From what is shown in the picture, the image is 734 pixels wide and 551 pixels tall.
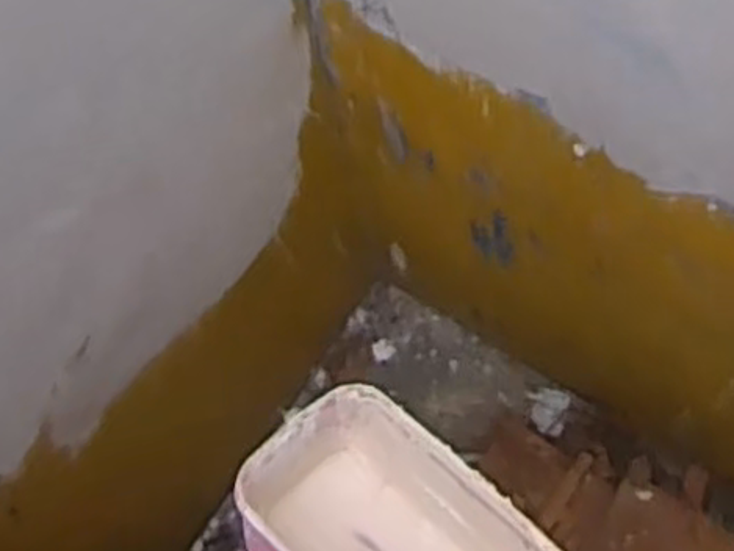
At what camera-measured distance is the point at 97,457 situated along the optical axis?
4.198 ft

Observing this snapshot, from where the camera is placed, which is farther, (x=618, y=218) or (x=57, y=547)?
(x=57, y=547)

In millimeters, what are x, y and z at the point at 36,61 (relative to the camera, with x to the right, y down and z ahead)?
(-231, -150, 785)

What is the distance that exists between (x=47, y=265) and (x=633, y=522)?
911 millimetres

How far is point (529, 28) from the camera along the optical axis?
0.894 m

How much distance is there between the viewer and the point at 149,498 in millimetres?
1383

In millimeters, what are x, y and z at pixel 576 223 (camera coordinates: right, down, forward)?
(224, -56, 1152)

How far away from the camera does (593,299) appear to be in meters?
1.316

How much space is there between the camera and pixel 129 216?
39.38 inches

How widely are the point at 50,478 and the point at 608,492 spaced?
2.437 feet

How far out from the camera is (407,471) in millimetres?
657

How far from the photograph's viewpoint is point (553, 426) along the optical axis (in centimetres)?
160.7

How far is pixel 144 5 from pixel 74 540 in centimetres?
68.7

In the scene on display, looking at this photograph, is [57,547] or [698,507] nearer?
[57,547]

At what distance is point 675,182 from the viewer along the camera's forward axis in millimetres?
923

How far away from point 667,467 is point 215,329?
66.8 centimetres

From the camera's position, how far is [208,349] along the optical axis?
1365 mm

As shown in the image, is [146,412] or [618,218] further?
[146,412]

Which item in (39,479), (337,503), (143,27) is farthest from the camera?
(39,479)

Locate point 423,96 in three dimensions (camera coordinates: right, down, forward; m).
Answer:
(0.057, -0.179, 1.094)

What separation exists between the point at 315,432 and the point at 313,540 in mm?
66

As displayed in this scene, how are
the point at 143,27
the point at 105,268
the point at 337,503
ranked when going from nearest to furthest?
the point at 337,503 < the point at 143,27 < the point at 105,268

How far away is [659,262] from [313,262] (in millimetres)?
515
